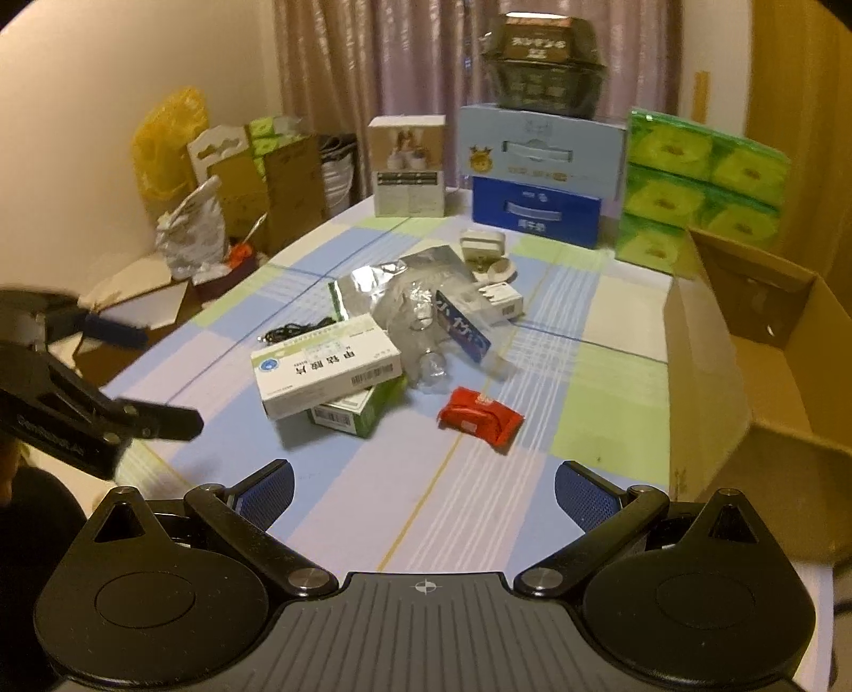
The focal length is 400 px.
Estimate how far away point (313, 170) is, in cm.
133.8
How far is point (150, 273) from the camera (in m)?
1.211
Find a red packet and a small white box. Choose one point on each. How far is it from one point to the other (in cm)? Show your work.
Red packet: at (474, 414), depth ≈ 31.6 cm
Small white box: at (326, 363), depth ≈ 31.3 cm
Difference across the image ≈ 12.5 cm
Depth difference = 31.6 - 31.3 = 0.3 cm
Straight-line distance = sqrt(difference across the image^2 + depth difference^2) = sqrt(12.5^2 + 0.3^2) = 12.5 cm
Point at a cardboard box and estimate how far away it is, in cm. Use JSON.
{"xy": [569, 155], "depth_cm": 51.2}
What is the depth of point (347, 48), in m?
1.300
